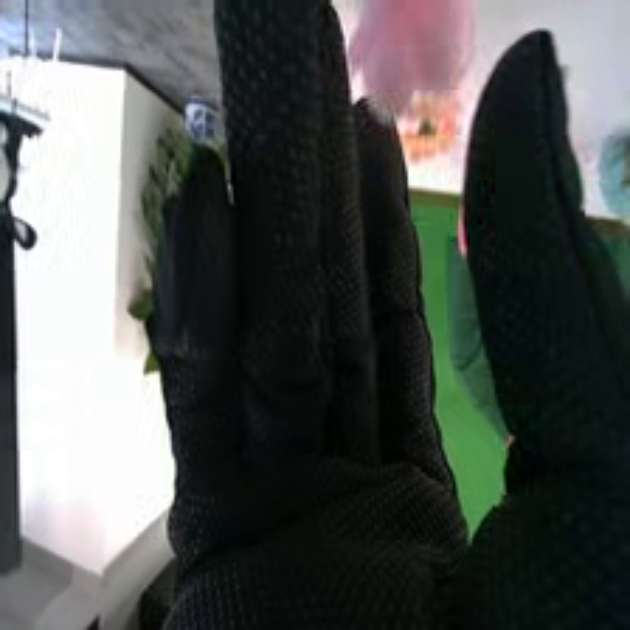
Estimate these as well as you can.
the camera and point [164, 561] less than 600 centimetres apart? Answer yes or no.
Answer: yes
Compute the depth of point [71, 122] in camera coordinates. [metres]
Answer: 2.594 metres
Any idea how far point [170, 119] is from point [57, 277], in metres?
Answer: 1.217 metres
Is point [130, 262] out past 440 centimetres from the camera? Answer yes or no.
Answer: no
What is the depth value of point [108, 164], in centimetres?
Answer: 258.6 centimetres
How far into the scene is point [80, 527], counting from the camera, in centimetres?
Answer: 271.1 centimetres
